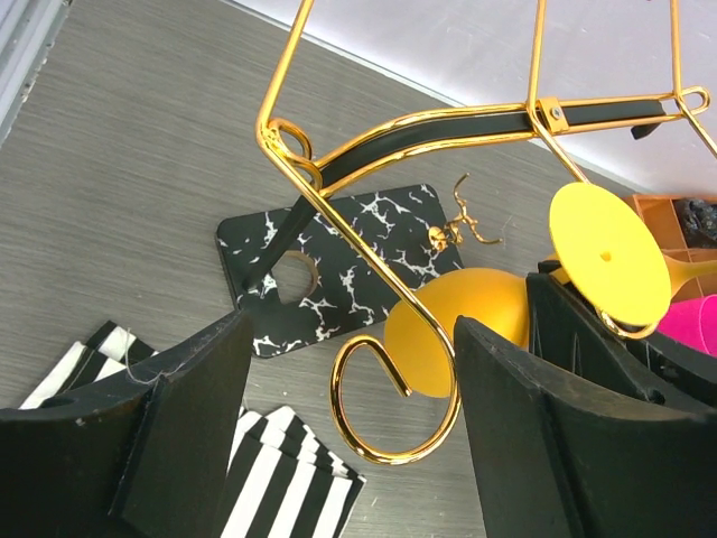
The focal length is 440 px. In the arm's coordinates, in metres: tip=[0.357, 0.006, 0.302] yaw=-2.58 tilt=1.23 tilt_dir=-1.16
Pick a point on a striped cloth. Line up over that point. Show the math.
Striped cloth: pixel (289, 488)
Spot straight below the gripper: (233, 378)
Gap right in the picture: about 0.056 m
Gap up in the picture: about -0.093 m
Picture right, in the arm's axes = (cos(yaw), sin(yaw)) = (cos(-2.58), sin(-2.58)) = (-0.846, -0.533)
Picture up, in the arm's axes = (-sin(yaw), cos(yaw)) = (0.533, -0.846)
Move = gap right * picture right + gap up * picture up = 0.056 * (-0.846, -0.533) + (-0.093) * (0.533, -0.846) = (-0.097, 0.049) m
New position = tip + move = (0.357, 0.006) + (-0.097, 0.049) = (0.260, 0.055) m
Length of the move = sqrt((-0.097)^2 + 0.049^2) = 0.109 m
Lined up before the move (within 0.02 m)? 0.109 >= 0.02, so no
